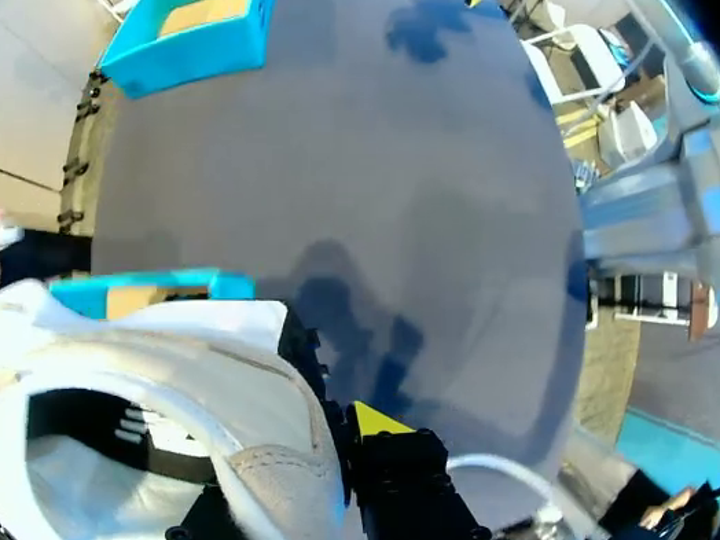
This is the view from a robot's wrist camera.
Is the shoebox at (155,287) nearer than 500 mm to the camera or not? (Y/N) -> Y.
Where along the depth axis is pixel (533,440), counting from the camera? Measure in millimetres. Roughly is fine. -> 445 mm.
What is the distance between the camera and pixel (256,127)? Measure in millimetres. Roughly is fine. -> 422 mm.
